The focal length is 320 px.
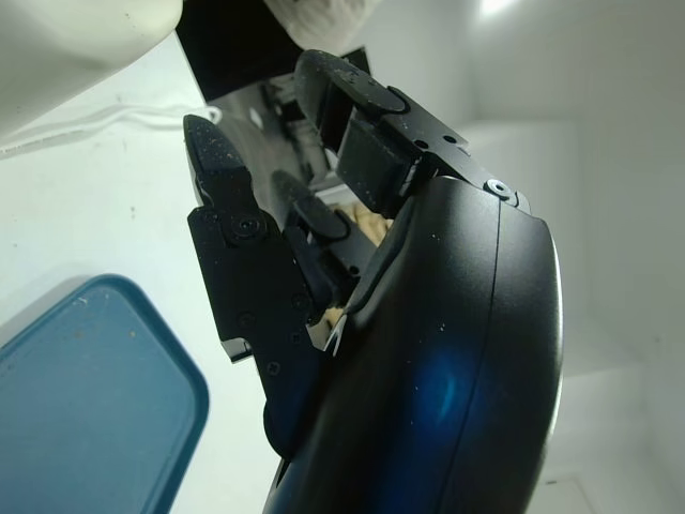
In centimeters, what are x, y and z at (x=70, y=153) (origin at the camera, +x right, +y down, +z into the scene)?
(-19.9, -7.5, 24.3)

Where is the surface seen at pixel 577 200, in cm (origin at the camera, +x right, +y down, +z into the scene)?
(241.3, -49.4, 312.2)

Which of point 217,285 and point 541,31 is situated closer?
point 217,285

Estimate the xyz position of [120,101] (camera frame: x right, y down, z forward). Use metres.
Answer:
(-0.209, -0.149, 0.317)

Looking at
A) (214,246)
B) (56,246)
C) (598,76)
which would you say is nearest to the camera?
(214,246)

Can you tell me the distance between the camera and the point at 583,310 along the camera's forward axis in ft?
11.00

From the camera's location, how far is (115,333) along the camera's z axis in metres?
0.23

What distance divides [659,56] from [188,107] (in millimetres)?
3181

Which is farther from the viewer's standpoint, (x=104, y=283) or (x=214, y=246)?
(x=104, y=283)

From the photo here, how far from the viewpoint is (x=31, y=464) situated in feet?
0.55

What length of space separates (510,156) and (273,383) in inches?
157.47

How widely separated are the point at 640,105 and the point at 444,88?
1882 mm

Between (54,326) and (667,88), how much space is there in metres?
3.37

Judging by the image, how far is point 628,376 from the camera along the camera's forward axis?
2.84 metres

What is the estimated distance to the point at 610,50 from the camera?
2415 mm

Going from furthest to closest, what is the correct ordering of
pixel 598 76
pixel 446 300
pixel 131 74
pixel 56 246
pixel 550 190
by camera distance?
1. pixel 550 190
2. pixel 598 76
3. pixel 131 74
4. pixel 56 246
5. pixel 446 300

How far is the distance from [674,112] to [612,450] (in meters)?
3.02

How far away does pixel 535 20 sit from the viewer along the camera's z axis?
2917 millimetres

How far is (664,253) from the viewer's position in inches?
96.43

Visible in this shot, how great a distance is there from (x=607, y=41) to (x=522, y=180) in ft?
4.41

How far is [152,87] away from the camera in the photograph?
1.250 feet

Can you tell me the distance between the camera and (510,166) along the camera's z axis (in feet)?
11.39
